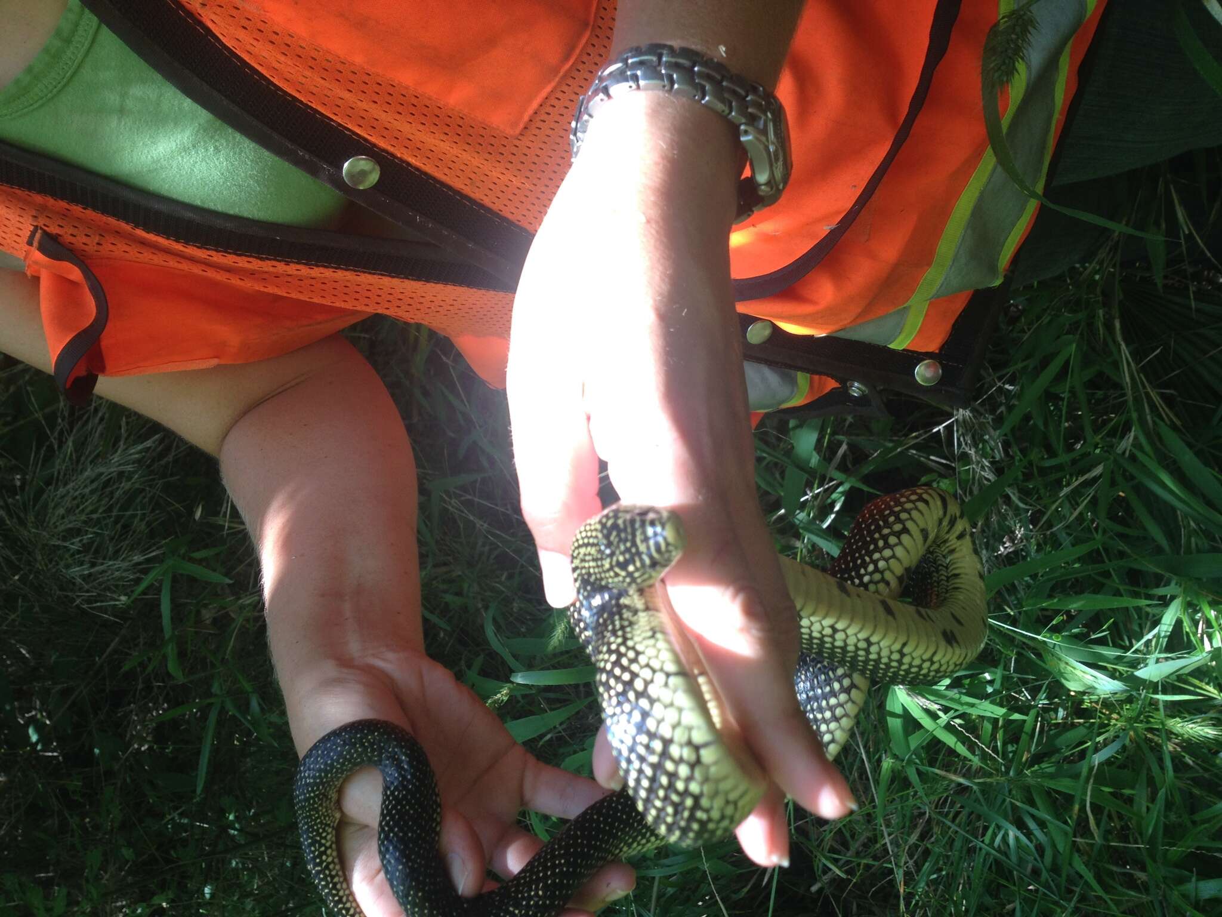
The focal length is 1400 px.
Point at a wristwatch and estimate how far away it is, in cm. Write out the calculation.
Location: (711, 95)
Endpoints: (608, 64), (790, 154)
Apparent span = sqrt((790 - 608)**2 + (154 - 64)**2) = 203 px
Actual span ~ 6.5 cm
Depth = focal length * actual span / apparent span = 1400 * 6.5 / 203 = 44.8 cm
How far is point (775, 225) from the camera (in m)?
0.593
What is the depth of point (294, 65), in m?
0.548
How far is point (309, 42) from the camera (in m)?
0.536
